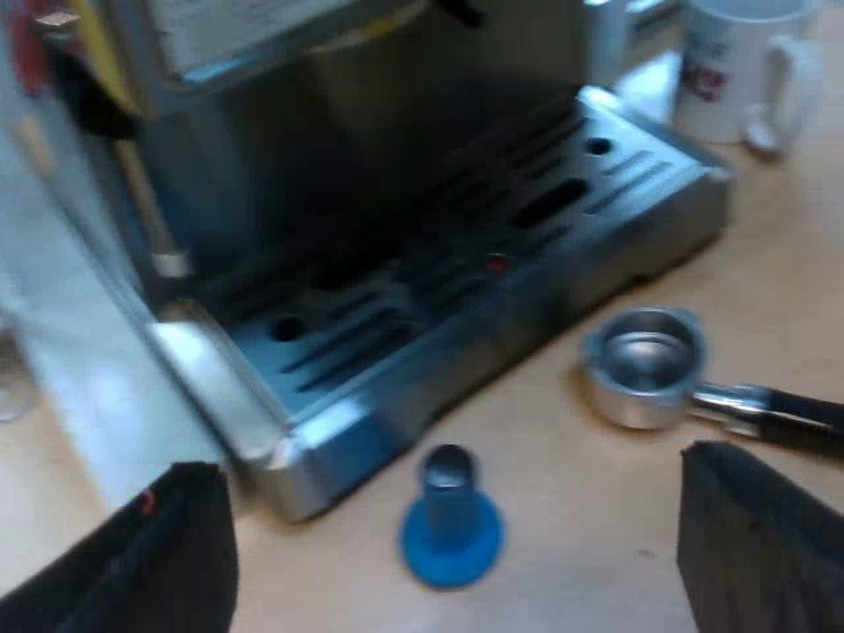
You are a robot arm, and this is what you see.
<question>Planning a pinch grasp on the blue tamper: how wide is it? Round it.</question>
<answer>Best guess: 2 inches.</answer>
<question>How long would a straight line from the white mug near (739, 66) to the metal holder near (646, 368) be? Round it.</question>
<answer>The distance is about 9 inches.</answer>
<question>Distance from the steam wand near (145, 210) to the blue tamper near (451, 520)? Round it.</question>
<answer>~8 inches</answer>
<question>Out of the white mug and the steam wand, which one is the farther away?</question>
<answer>It would be the white mug.</answer>
